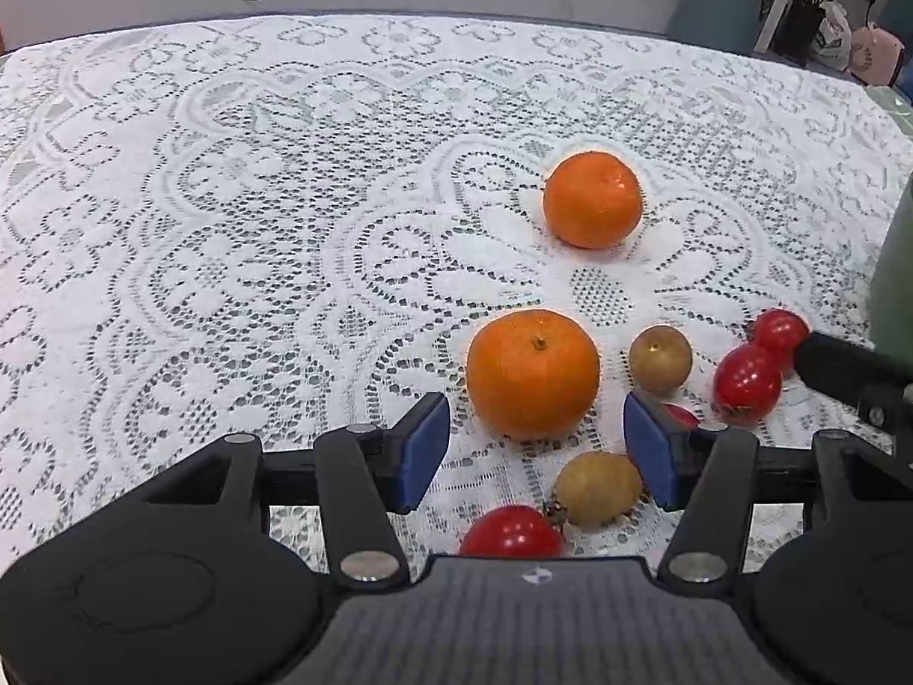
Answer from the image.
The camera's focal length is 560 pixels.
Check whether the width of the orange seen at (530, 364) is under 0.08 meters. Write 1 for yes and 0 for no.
1
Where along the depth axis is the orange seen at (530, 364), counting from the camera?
182 millimeters
